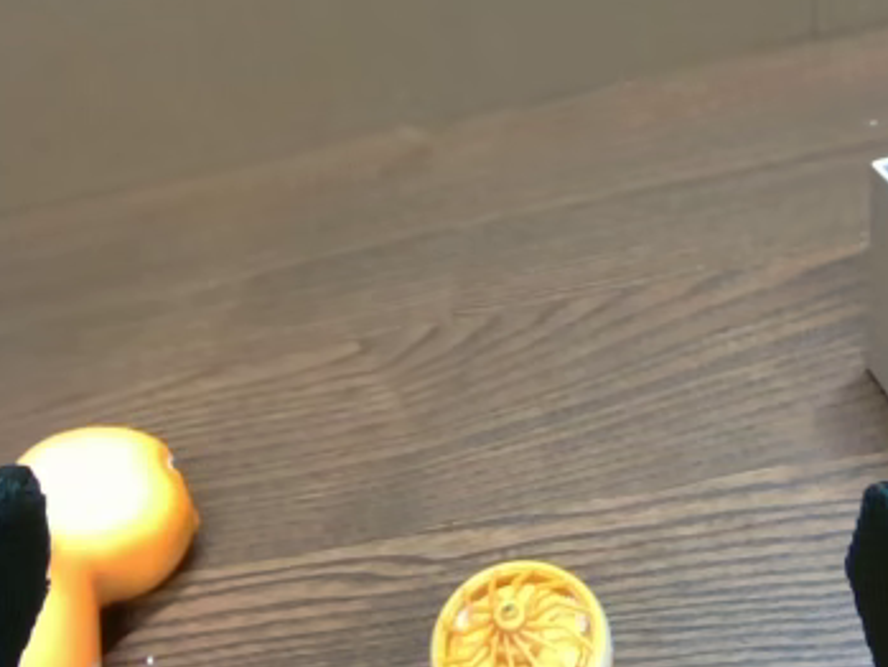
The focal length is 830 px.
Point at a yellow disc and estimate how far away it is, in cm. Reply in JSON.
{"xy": [520, 624], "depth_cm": 23.5}
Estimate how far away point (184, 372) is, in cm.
41.4
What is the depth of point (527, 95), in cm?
60.6
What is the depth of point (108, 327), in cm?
46.9
